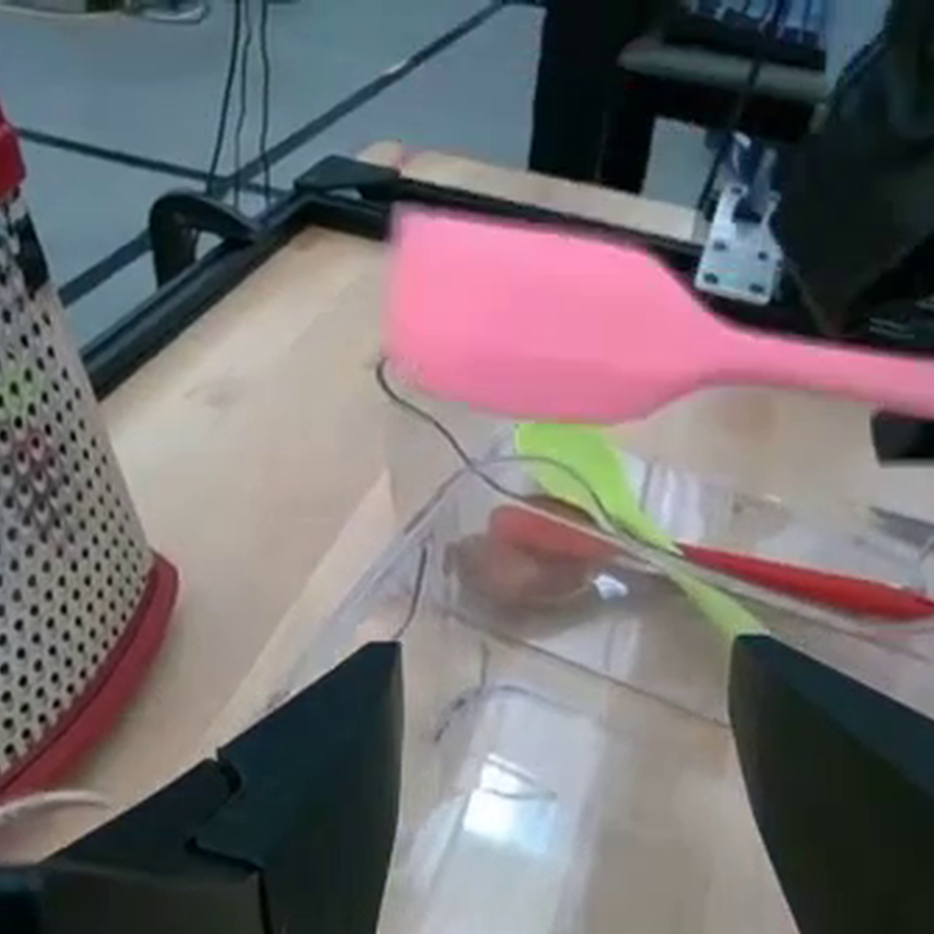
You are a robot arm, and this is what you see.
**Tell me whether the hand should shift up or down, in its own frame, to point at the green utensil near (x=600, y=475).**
down

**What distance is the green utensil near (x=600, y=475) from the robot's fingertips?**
12.9 in

